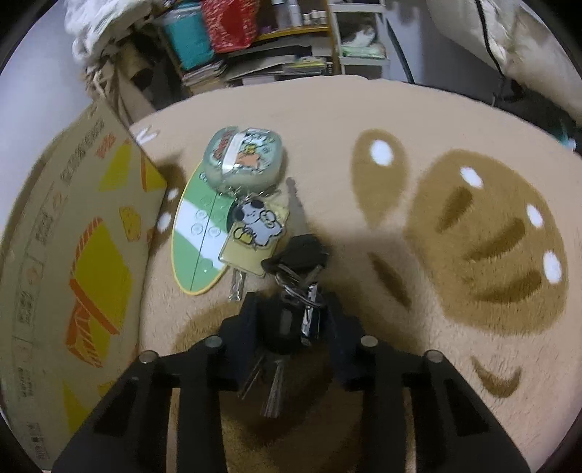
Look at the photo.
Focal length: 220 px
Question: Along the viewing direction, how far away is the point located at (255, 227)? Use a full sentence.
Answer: The point located at (255, 227) has a depth from the camera of 137 millimetres.

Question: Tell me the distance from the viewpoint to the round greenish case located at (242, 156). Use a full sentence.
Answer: Looking through the camera, the round greenish case located at (242, 156) is about 148 millimetres away.

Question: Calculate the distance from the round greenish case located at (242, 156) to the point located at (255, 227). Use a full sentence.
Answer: Going straight from the round greenish case located at (242, 156) to the point located at (255, 227) covers 54 millimetres.

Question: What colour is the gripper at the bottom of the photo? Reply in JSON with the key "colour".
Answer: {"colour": "black"}

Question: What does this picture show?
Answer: A dark gripper is over a patterned tan surface, by a small cartoon-face tag, a round case and a green and white oval item, with a box on the left and clutter behind.

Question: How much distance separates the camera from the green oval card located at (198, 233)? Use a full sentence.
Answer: The green oval card located at (198, 233) lies at roughly 147 millimetres from the camera.

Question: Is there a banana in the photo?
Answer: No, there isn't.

